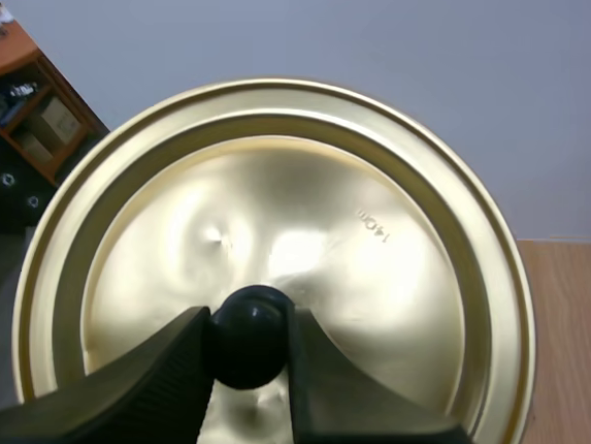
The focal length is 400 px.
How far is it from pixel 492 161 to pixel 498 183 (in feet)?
0.12

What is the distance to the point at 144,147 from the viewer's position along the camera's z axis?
0.493 ft

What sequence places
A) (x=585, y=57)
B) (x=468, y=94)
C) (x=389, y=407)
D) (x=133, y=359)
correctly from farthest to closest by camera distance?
(x=468, y=94), (x=585, y=57), (x=133, y=359), (x=389, y=407)

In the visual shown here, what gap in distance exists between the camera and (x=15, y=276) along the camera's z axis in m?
1.96

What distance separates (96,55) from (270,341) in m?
0.44

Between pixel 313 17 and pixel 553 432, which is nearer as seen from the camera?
pixel 313 17

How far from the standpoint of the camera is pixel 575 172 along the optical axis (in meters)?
0.42

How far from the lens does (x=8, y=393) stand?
4.995 ft

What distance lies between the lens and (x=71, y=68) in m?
0.46

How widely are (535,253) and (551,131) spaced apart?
20.1 cm

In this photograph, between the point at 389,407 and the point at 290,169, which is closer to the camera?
the point at 389,407

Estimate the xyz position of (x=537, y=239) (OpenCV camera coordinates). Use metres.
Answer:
(0.317, 0.022, 0.523)

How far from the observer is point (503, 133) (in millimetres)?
404

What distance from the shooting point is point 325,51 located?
37.0cm

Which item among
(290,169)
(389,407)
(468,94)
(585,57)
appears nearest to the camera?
(389,407)

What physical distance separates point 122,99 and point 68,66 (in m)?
0.07

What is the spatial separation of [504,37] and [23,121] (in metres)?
2.08

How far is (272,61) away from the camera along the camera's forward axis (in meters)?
0.39

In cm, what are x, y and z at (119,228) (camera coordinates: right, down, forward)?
(-6.8, 0.3, 15.4)

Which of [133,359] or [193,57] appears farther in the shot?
[193,57]

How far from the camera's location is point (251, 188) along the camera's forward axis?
0.502ft

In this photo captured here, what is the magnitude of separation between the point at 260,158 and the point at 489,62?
288 mm

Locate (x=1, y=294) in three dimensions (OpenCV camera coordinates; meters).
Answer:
(-1.413, 0.350, 1.900)
